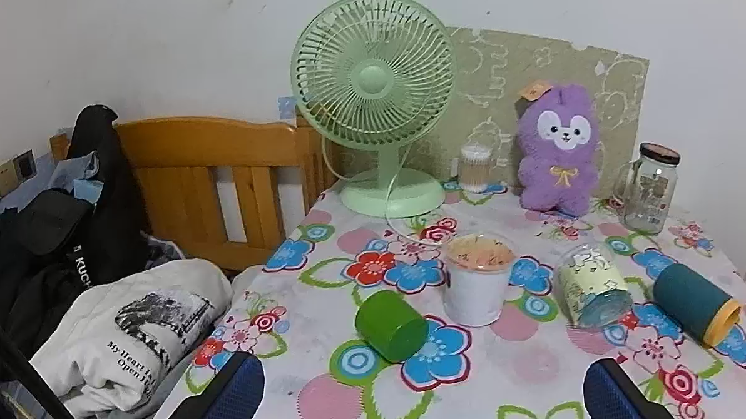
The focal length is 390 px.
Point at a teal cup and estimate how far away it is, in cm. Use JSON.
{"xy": [695, 302], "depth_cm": 34.7}
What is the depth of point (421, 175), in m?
0.679
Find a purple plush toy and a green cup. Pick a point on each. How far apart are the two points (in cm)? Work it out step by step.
Purple plush toy: pixel (559, 149), depth ~ 57.1 cm
Green cup: pixel (388, 325), depth ~ 32.0 cm
Gap across the image ~ 33.0 cm
Depth gap = 57.1 - 32.0 = 25.1 cm
Distance = sqrt(gap across the image**2 + depth gap**2) = sqrt(33.0**2 + 25.1**2) = 41.5 cm
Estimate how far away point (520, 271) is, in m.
0.468
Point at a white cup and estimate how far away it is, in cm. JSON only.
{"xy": [477, 277], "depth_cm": 34.9}
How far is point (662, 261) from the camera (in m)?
0.495
